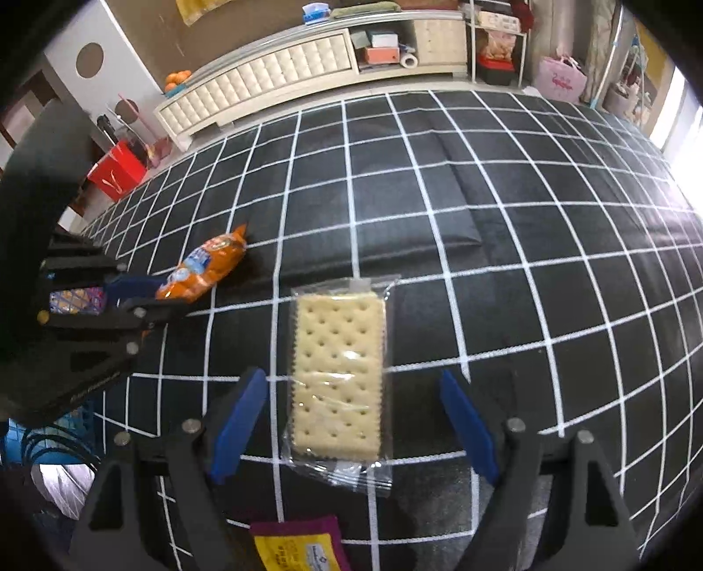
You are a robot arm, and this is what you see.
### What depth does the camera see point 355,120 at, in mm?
233 mm

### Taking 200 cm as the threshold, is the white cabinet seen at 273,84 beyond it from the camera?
no

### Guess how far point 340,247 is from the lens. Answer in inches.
6.8 in

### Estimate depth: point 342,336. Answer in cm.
13.5 cm

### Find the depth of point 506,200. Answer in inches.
6.4 in

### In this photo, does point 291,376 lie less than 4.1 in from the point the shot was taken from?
no

